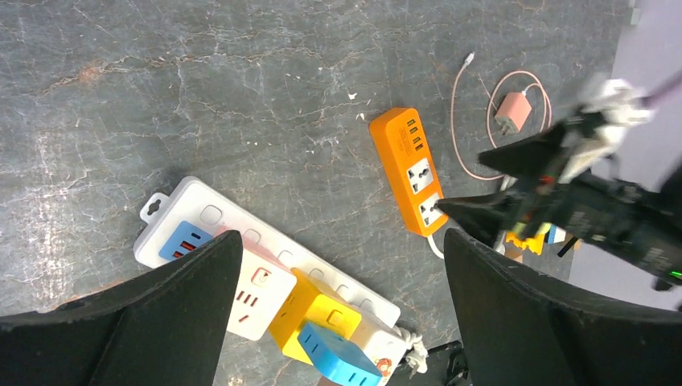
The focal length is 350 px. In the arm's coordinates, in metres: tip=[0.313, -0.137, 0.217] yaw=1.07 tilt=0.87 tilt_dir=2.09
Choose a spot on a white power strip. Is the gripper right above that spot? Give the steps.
White power strip: at (197, 205)
Going straight down, the gripper lands at: (225, 182)
Offset right in the picture ~ -0.030 m
Offset up in the picture ~ -0.013 m
Picture right, in the arm's axes = (cos(yaw), sin(yaw)) = (cos(1.07), sin(1.07)) = (0.480, 0.877)
Picture up, in the arm's axes = (-sin(yaw), cos(yaw)) = (-0.877, 0.480)
Move = offset right * picture right + offset up * picture up = -0.030 * (0.480, 0.877) + (-0.013) * (-0.877, 0.480) = (-0.003, -0.033) m
New position = tip + move = (0.313, -0.137) + (-0.003, -0.033) = (0.310, -0.170) m
Distance to move = sqrt((-0.003)**2 + (-0.033)**2) = 0.033 m
Lined up (within 0.02 m)? 0.033 >= 0.02, so no
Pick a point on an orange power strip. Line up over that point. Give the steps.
Orange power strip: at (396, 129)
Going straight down, the gripper lands at: (225, 182)
Offset right in the picture ~ 0.178 m
Offset up in the picture ~ 0.048 m
Picture right, in the arm's axes = (cos(yaw), sin(yaw)) = (cos(1.07), sin(1.07)) = (0.480, 0.877)
Picture up, in the arm's axes = (-sin(yaw), cos(yaw)) = (-0.877, 0.480)
Move = offset right * picture right + offset up * picture up = 0.178 * (0.480, 0.877) + 0.048 * (-0.877, 0.480) = (0.043, 0.179) m
New position = tip + move = (0.313, -0.137) + (0.043, 0.179) = (0.356, 0.042) m
Distance to move = sqrt(0.043**2 + 0.179**2) = 0.184 m
Lined up before the move (within 0.02 m)? 0.184 >= 0.02, so no
